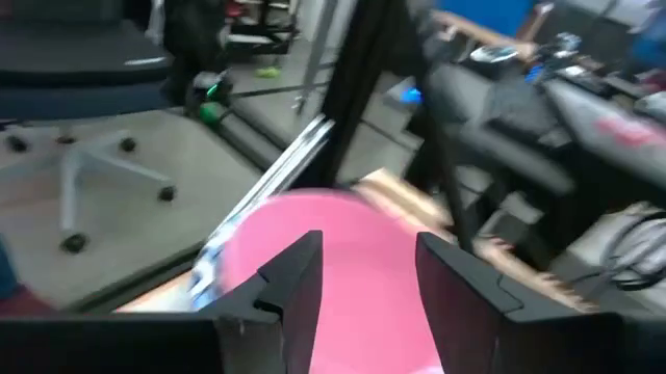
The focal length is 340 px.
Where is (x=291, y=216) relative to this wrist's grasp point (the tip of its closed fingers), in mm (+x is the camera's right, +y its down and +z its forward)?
(-41, 0, 129)

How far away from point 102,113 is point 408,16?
0.961m

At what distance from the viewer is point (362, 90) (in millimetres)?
296

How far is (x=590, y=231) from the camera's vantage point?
0.594 metres

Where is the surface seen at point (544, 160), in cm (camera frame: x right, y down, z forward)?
(40.0, -5.8, 64.3)

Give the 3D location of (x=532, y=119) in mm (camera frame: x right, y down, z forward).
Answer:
(426, -154, 728)

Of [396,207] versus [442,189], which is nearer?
[442,189]

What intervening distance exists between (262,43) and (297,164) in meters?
2.485

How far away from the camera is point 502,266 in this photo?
1.432 feet

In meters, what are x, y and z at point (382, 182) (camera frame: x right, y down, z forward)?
(0.067, -0.012, 0.481)

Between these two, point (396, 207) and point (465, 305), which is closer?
point (465, 305)

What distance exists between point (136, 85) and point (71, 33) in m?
0.276

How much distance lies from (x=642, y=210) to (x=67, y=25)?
1.480 m

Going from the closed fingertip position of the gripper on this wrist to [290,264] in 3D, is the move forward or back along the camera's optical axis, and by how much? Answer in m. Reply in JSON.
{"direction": "back", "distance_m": 0.029}

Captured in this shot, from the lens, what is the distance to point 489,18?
163.1 centimetres

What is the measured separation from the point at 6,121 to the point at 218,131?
0.736 meters

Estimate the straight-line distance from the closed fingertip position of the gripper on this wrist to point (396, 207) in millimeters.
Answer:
337

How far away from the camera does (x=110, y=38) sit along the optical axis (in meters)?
1.020

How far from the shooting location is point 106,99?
90.3 centimetres

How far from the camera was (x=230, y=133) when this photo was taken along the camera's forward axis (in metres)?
0.455

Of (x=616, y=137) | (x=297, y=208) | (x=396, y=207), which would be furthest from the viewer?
(x=616, y=137)

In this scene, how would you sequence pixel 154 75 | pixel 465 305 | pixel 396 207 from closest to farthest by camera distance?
pixel 465 305
pixel 396 207
pixel 154 75

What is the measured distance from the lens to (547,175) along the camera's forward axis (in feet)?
2.010

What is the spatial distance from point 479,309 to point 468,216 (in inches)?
9.45

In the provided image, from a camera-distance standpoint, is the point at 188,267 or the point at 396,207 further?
the point at 396,207

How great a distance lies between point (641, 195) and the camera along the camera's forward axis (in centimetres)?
54.2

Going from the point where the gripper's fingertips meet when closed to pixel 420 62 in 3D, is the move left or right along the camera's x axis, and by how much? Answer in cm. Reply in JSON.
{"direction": "right", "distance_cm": 5.7}
